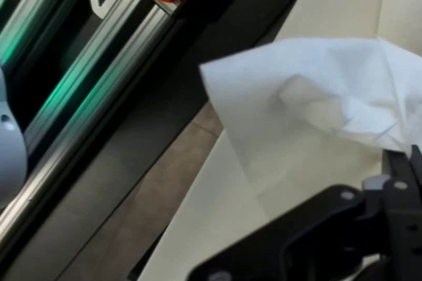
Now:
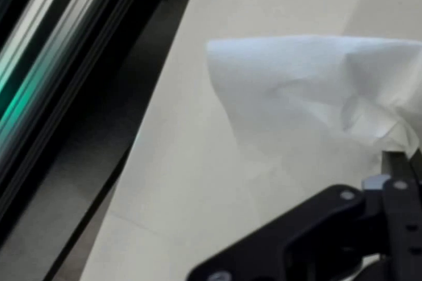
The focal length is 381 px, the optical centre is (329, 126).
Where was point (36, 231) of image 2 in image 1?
[90, 196]
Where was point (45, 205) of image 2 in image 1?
[98, 177]
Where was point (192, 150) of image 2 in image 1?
[245, 182]
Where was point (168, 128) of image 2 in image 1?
[228, 164]
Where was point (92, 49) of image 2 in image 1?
[148, 62]
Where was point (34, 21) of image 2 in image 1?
[104, 41]
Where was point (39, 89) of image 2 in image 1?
[106, 97]
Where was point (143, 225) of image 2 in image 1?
[202, 228]
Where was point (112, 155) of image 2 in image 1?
[158, 144]
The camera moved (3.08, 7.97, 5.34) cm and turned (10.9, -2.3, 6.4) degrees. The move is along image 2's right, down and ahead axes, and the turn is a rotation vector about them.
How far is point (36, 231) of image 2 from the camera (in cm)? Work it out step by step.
Match in image 1: (90, 196)
Lens distortion: small
Without the rotation = (90, 196) rotated by (-10.9, 2.3, -6.4) degrees = (111, 299)
Disparity in x = 111 − 36 = 75 px
Pixels from centre = 111 − 329 = -218 px
Depth = (focal length × move right − pixels from centre × move ahead) / disparity = (381 × 3.08 − (-218) × 5.34) / 75 = (1173.48 − (-1164.12)) / 75 = 2337.6 / 75 = 31.2 cm
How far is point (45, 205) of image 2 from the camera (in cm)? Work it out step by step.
Match in image 1: (98, 177)
Lens distortion: small
Without the rotation = (98, 177) rotated by (-10.9, 2.3, -6.4) degrees = (119, 277)
Disparity in x = 119 − 45 = 74 px
Pixels from centre = 119 − 329 = -210 px
Depth = (focal length × move right − pixels from centre × move ahead) / disparity = (381 × 3.08 − (-210) × 5.34) / 74 = (1173.48 − (-1121.4)) / 74 = 2294.88 / 74 = 31.0 cm
